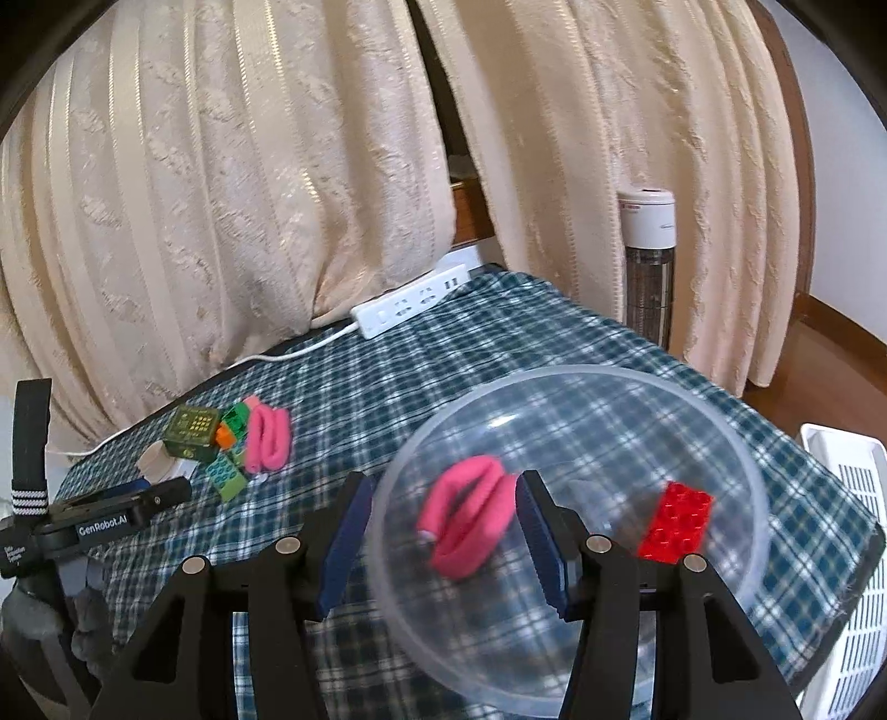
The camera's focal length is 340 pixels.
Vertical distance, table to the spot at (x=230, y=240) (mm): 208
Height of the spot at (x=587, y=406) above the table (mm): 0
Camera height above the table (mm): 183
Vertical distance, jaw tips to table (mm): 81
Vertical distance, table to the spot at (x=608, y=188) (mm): 126
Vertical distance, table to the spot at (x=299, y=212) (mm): 201
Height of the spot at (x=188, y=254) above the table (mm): 230
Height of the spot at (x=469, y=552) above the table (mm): 20
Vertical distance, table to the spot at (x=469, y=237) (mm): 61
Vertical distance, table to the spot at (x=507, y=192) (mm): 131
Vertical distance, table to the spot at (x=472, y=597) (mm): 0
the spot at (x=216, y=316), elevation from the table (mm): 108
